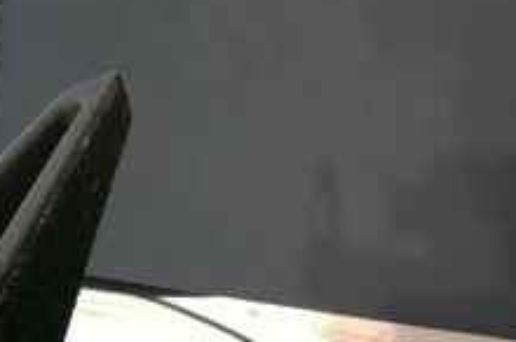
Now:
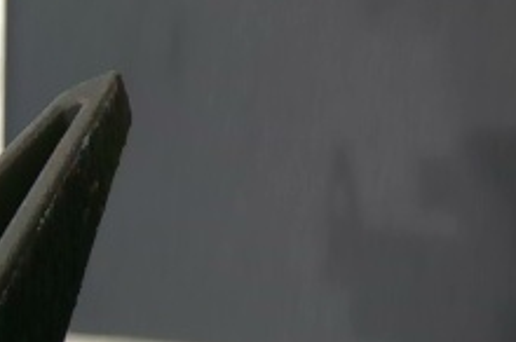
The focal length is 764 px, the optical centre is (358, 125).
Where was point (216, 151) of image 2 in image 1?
[206, 85]
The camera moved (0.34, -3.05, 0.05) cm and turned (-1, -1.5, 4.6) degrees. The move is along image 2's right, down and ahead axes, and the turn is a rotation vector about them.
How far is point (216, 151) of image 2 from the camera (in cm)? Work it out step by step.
Match in image 1: (206, 85)
Lens distortion: small
With the camera's turn undone = (206, 85) rotated by (1, 1.5, -4.6) degrees = (223, 83)
Shift in y = 83 - 151 = -68 px
Pixels from centre = 83 - 125 = -42 px
Depth = (focal length * move down - pixels from centre * move ahead) / shift = (764 * (-3.05) - (-42) * 0.05) / (-68) = (-2330.2 - (-2.1)) / (-68) = -2328.1 / (-68) = 34.2 cm
